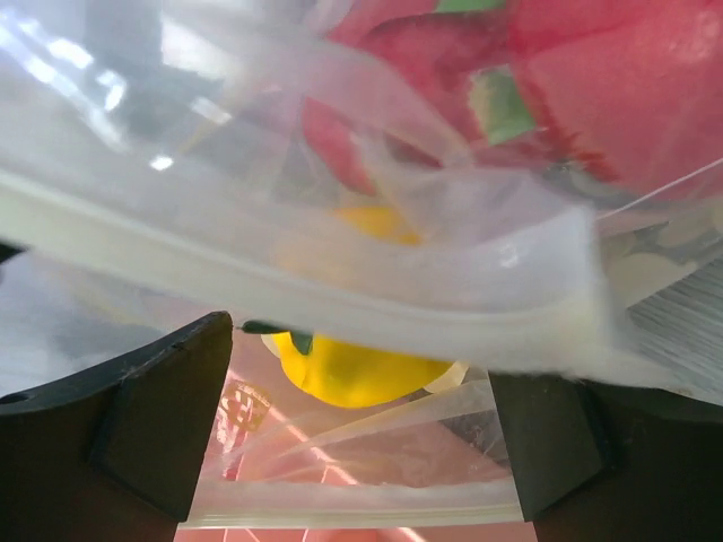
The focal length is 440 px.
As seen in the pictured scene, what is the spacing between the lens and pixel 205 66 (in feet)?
0.869

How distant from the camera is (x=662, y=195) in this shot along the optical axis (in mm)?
177

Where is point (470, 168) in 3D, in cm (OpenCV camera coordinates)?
(5.1, -4.8, 21.0)

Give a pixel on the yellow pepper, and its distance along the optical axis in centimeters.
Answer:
(356, 367), 15.8 centimeters

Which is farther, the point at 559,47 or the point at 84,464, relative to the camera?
the point at 559,47

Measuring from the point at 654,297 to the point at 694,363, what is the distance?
30mm

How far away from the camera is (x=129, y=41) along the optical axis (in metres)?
0.273

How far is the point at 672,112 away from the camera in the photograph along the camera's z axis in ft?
0.546

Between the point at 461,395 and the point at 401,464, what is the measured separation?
1.98 inches

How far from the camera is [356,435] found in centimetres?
22.7

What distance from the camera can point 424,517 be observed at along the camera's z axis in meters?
0.196

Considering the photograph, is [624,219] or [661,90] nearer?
[661,90]

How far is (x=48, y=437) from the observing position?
0.212ft

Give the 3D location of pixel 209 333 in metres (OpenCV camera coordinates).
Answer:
(-0.045, 0.019, 0.130)

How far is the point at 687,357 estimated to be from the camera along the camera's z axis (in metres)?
0.182

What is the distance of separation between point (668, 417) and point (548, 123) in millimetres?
151

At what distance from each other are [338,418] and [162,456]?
0.464 feet

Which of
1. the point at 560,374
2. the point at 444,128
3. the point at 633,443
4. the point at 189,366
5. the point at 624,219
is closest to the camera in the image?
the point at 633,443
